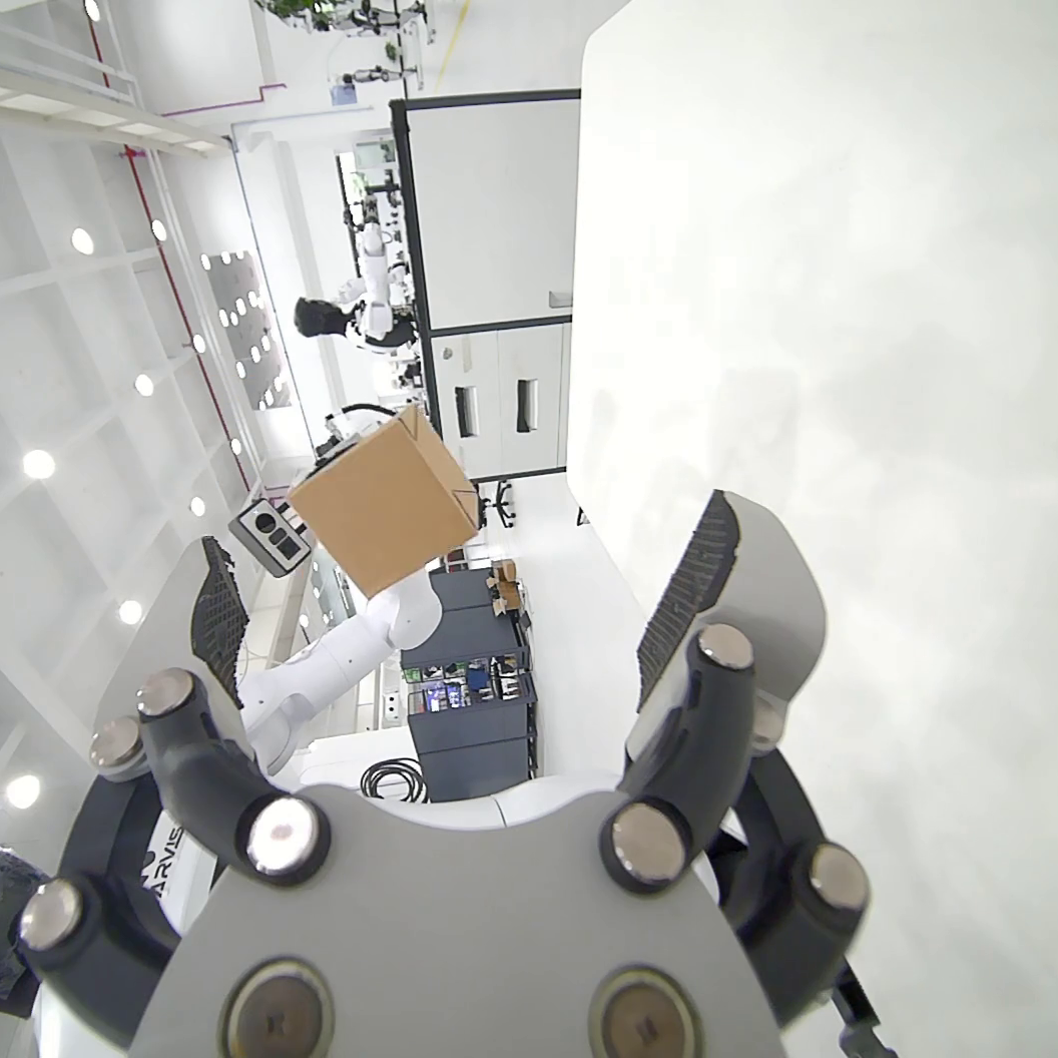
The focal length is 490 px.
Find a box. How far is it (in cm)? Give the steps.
Location: (391, 505)
Edges: (350, 449), (429, 561)
Span in the image = sqrt((429 - 350)**2 + (561 - 449)**2) = 137 px
Actual span ~ 7.9 cm
Distance = focal length * actual span / span in the image = 490 * 7.9 / 137 = 28.3 cm
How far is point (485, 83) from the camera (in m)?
3.05
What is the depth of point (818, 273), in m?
0.27
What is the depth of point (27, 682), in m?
3.22
